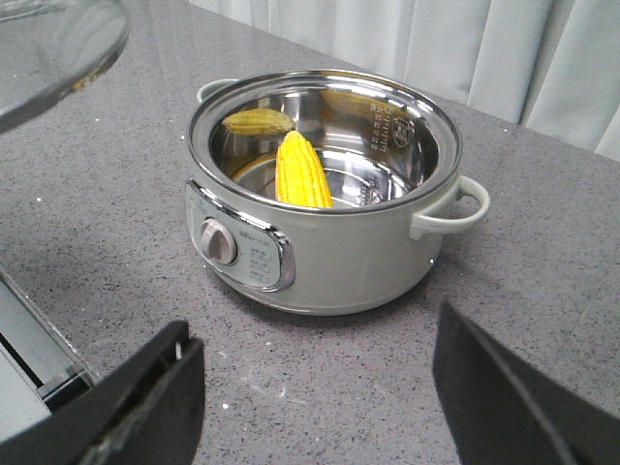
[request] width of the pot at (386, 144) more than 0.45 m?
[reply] nope
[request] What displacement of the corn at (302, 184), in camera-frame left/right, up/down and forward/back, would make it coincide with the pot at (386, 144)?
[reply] 0.087 m right, 0.047 m up and 0.072 m forward
